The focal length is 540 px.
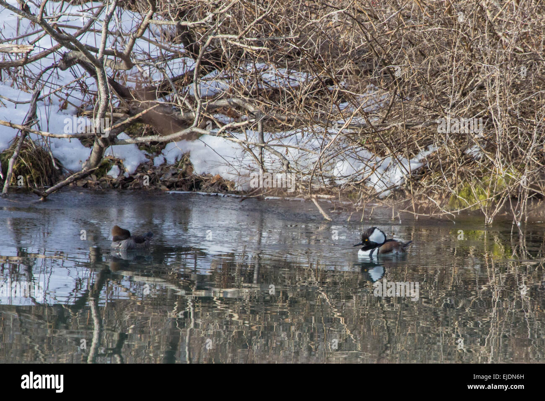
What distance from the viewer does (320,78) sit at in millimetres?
6938

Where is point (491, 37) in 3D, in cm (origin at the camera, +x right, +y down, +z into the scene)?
(266, -198, 652)

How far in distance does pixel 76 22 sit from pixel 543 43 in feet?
34.1

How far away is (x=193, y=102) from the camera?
9.05m

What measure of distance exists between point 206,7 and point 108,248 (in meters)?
4.03

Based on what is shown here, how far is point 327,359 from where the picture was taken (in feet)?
10.9

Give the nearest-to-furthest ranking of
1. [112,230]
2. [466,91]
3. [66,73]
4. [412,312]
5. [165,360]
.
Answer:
[165,360] → [412,312] → [112,230] → [466,91] → [66,73]

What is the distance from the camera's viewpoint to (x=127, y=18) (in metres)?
13.1

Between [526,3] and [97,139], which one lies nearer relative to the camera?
[526,3]

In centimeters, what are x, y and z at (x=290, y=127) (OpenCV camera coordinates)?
(26, -108, 795)

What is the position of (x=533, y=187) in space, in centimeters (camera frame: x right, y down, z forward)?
(413, -21, 846)

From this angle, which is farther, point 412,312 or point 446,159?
point 446,159

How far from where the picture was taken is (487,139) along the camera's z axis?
7.16 metres

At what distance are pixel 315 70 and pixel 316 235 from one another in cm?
229

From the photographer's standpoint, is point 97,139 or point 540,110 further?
point 97,139

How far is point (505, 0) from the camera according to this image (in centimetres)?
663

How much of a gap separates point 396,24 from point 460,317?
4510 millimetres

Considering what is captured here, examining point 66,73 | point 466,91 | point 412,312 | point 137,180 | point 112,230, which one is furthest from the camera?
point 66,73

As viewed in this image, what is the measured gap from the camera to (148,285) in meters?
4.66

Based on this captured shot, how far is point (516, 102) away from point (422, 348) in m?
3.96

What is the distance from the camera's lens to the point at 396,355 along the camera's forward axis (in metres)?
3.38

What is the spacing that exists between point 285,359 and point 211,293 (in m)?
1.33

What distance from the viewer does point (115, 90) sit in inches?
352
